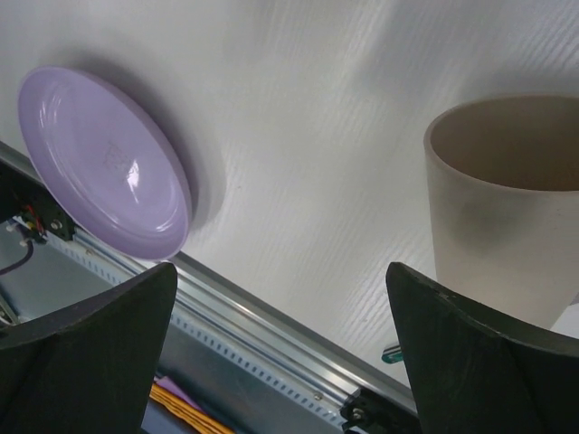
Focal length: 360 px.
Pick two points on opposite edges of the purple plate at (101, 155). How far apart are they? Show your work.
Actual size ≈ 19.4 cm
Edges: (31, 73), (179, 249)
Size in the image = √((179 − 31)² + (249 − 73)²) = 230 px
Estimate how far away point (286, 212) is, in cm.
29.2
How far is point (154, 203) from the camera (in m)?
0.356
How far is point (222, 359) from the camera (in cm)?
48.9
